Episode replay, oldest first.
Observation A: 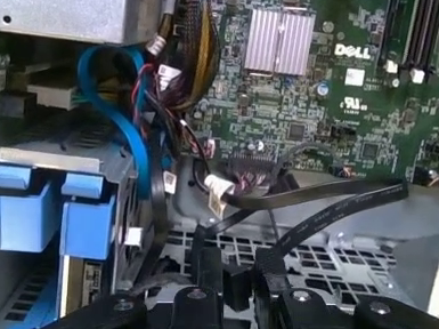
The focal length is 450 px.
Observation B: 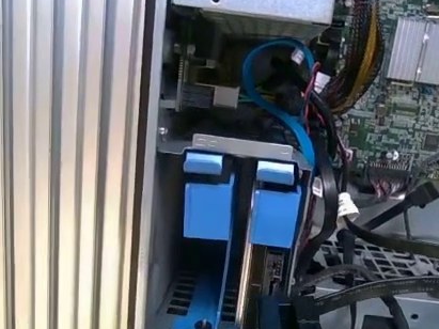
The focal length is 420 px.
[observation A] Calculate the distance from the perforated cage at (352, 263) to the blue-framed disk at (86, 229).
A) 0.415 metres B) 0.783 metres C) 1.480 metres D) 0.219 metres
D

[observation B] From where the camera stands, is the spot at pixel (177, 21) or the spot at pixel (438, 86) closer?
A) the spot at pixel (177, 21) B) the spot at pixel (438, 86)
A

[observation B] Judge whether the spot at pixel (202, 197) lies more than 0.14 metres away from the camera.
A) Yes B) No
A

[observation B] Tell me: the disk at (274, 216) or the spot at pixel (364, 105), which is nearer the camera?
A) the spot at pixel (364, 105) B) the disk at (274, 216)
B

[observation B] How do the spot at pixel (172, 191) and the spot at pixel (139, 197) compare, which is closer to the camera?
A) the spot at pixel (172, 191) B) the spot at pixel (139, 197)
B

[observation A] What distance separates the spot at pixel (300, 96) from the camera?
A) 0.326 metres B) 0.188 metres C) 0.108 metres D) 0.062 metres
A

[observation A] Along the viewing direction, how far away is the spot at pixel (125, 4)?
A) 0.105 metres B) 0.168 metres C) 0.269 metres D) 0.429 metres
B

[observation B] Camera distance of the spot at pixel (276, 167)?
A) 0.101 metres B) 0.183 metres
B

